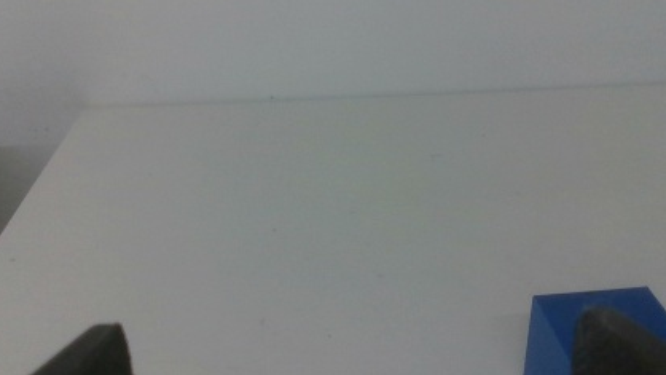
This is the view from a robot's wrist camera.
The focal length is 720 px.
(1) Give an estimate of the distance between pixel (528,273) and pixel (402,131). Give it in inches.
Solution: Somewhere around 7.7 inches.
(2) Please identify which of pixel (61,297) and pixel (88,88) is nearest the camera.
Solution: It looks like pixel (61,297) is nearer.
(3) Is pixel (352,93) in excess of 60 inches from the lens? Answer yes or no.
Solution: No.
(4) Give me the depth of pixel (402,131). Give it in inches.
Solution: Pixel (402,131) sits about 22.4 inches away.
(5) Compute the depth of pixel (528,273) in camera coordinates. Give it in inches.
Solution: Estimated at 16.0 inches.
(6) Pixel (153,363) or pixel (598,42), which one's closer?
Solution: Pixel (153,363) is the nearer one.
